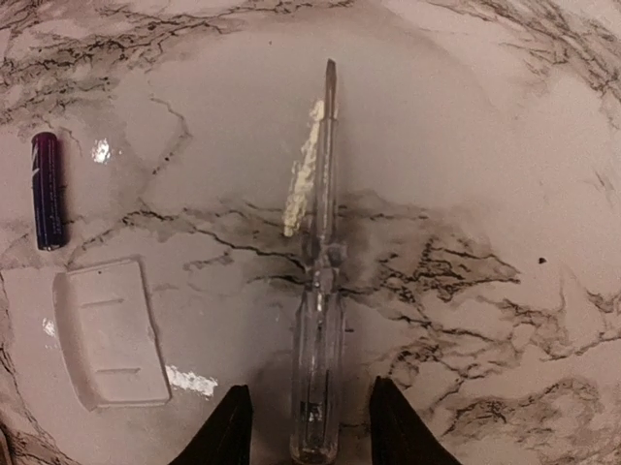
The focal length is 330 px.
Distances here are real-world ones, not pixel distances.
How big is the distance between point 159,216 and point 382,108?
8.1 cm

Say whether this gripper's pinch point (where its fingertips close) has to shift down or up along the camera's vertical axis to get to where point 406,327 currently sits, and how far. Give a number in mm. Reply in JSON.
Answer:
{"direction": "up", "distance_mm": 21}

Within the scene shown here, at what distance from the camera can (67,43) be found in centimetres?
10.7

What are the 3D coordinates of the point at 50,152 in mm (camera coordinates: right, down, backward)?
(-91, -28, -95)

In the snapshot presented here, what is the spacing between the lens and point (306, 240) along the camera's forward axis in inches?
3.93

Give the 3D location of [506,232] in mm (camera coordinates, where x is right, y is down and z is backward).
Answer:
(70, 1, -101)

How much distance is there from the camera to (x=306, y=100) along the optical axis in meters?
0.10

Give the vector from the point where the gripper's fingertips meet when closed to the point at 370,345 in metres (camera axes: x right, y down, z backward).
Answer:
(0.018, -0.016, -0.003)

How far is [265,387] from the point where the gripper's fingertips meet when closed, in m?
0.01

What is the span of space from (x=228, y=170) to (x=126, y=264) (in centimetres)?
4.5

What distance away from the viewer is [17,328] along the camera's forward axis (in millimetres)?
95

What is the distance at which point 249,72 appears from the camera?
0.10 meters

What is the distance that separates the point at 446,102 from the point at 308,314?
86 millimetres

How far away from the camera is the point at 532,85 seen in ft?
0.35

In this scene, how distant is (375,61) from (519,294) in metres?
0.10

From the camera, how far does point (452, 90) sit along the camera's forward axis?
105mm

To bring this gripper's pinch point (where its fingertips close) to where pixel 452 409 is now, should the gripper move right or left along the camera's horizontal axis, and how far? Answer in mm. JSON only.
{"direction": "right", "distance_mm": 49}

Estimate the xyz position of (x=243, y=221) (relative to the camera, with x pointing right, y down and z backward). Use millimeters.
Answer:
(-18, -3, -100)

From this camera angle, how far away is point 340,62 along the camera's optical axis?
106 millimetres

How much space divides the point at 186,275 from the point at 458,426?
0.346ft

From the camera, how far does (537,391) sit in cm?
9.5

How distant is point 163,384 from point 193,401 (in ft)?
0.04
